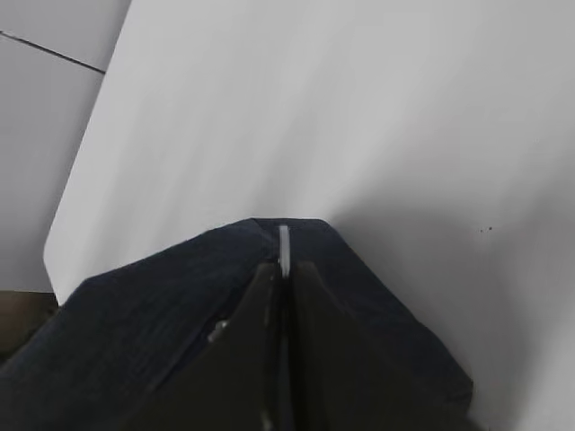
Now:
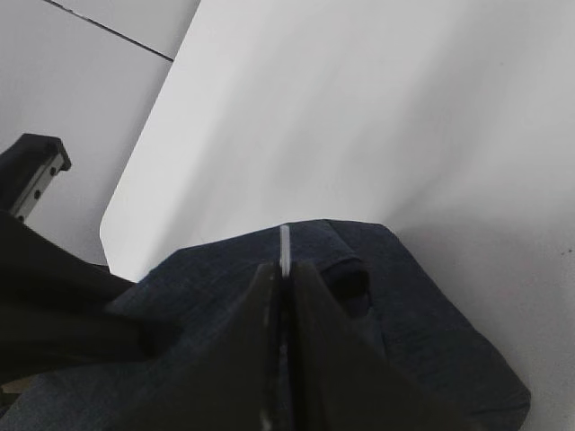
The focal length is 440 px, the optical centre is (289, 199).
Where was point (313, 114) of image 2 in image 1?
[244, 114]
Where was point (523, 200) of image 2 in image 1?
[448, 182]
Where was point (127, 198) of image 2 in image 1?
[68, 221]
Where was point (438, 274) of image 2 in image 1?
[374, 267]
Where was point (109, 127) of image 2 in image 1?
[42, 147]
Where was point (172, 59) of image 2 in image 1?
[103, 71]
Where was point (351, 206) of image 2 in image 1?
[286, 206]
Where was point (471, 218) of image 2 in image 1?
[400, 205]
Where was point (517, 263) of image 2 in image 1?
[448, 247]
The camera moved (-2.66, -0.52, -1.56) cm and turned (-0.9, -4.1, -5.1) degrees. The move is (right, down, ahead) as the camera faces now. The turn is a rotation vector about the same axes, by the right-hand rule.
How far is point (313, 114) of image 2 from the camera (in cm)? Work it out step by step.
Match in image 1: (244, 114)
Lens distortion: small
Corrected for the turn = (244, 114) rotated by (0.9, 4.1, 5.1) degrees = (284, 105)
Shift in x = 284 - 313 = -29 px
Pixels from centre = 284 - 289 = -5 px
Depth = (focal length * move right - pixels from centre * move ahead) / shift = (440 * (-2.66) - (-5) * (-1.56)) / (-29) = (-1170.4 - 7.8) / (-29) = -1178.2 / (-29) = 40.6 cm
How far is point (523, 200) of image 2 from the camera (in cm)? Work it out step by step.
Match in image 1: (448, 182)
Lens distortion: small
Corrected for the turn = (448, 182) rotated by (0.9, 4.1, 5.1) degrees = (486, 191)
Shift in x = 486 - 523 = -37 px
Pixels from centre = 486 - 289 = 197 px
Depth = (focal length * move right - pixels from centre * move ahead) / shift = (440 * (-2.66) - 197 * (-1.56)) / (-37) = (-1170.4 - (-307.32)) / (-37) = -863.08 / (-37) = 23.3 cm
